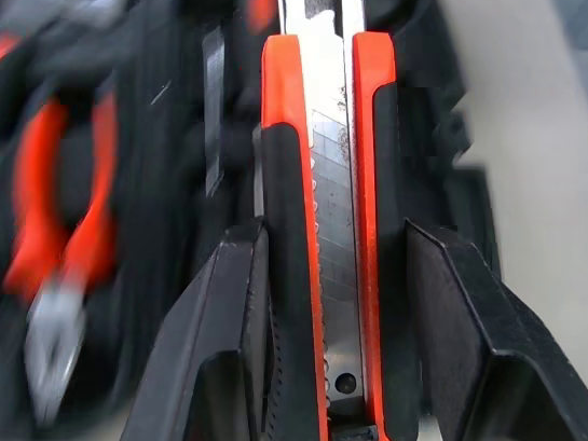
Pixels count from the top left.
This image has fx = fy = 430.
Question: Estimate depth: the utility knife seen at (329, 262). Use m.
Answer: 0.100

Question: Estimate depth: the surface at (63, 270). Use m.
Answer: 0.178

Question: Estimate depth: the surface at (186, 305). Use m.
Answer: 0.067

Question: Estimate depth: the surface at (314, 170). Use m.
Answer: 0.100

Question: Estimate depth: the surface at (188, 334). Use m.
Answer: 0.062

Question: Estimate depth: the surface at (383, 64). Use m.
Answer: 0.097

